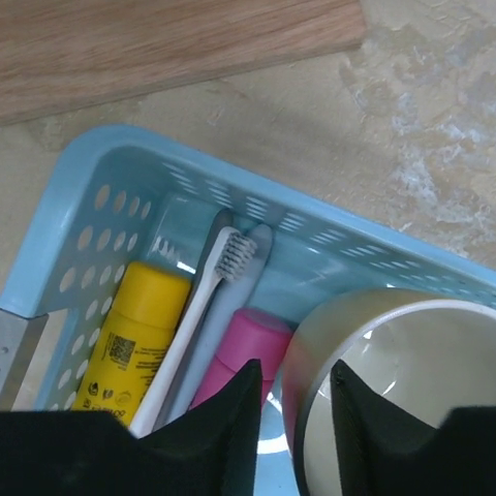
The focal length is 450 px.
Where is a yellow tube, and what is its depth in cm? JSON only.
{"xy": [138, 328], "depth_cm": 18.5}
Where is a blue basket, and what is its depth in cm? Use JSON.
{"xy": [135, 195], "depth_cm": 17.2}
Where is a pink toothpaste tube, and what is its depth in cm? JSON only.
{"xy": [257, 336], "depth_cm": 18.9}
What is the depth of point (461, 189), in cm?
23.2
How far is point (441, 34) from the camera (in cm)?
22.9
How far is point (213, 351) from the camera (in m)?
0.202
